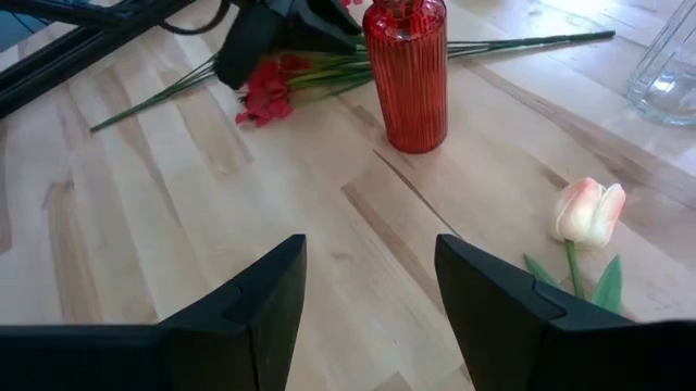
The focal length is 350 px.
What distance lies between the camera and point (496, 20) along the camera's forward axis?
1.137ft

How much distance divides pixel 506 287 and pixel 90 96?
0.55 meters

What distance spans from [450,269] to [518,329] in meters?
0.03

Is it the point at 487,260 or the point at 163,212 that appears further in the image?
the point at 163,212

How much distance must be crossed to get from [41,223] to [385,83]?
1.236 ft

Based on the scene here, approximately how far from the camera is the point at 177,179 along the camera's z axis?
34.4cm

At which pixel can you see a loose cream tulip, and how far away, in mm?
(587,212), 208 mm

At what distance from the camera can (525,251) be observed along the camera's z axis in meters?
0.24

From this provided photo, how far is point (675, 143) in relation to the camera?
0.25 metres

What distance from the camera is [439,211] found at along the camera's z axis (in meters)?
0.26

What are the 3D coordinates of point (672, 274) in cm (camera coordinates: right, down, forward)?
(19.6, 5.0, 20.9)

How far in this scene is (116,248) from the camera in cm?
32.0

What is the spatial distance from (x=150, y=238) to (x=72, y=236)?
93 millimetres

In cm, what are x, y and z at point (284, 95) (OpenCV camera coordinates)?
(-6.2, -9.6, 35.1)

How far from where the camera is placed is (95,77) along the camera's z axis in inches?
18.62

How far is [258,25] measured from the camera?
0.809ft

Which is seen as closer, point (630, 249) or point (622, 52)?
point (630, 249)

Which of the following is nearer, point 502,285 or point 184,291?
point 502,285
